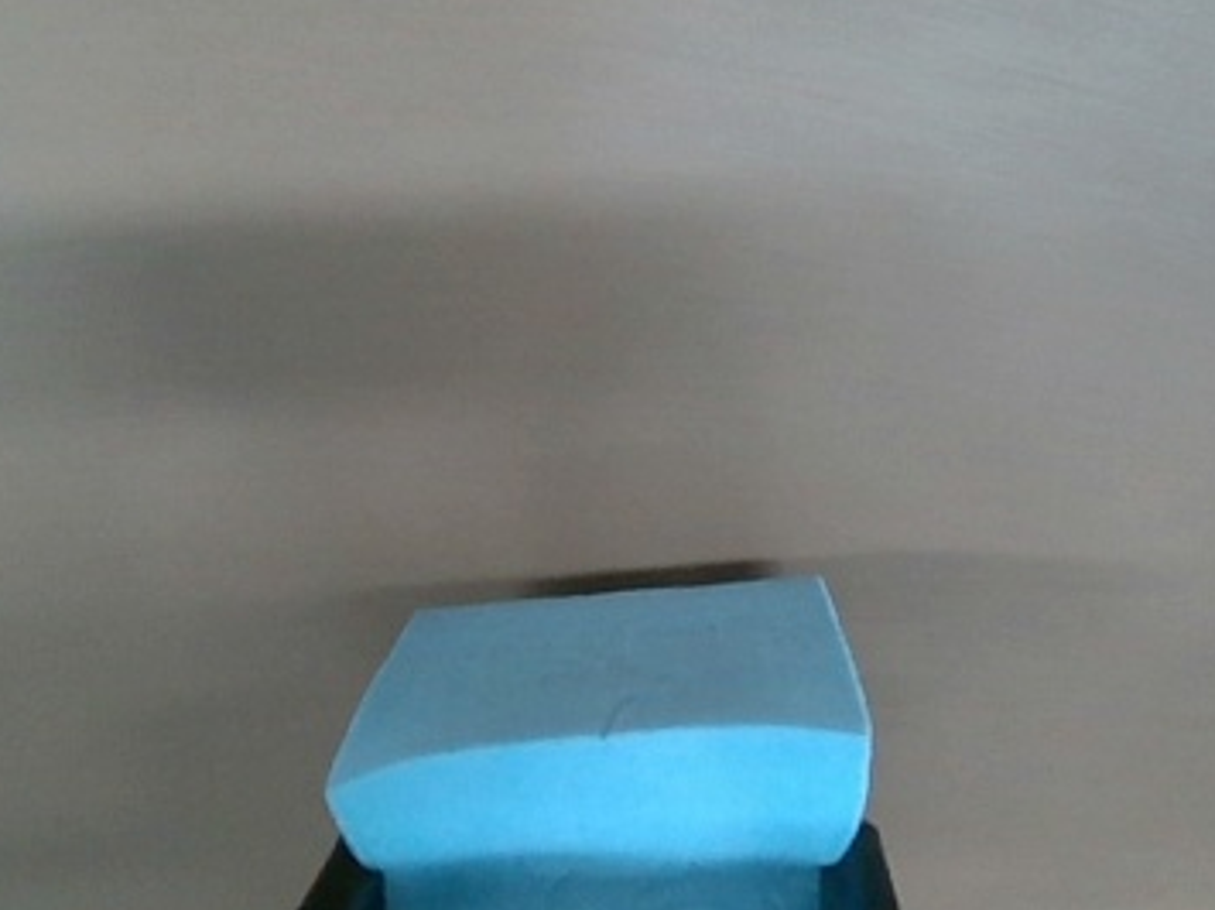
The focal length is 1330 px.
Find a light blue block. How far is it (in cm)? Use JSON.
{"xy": [600, 795], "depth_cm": 13.4}
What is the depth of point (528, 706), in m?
0.143
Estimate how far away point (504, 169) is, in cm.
20.4
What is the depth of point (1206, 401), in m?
0.211
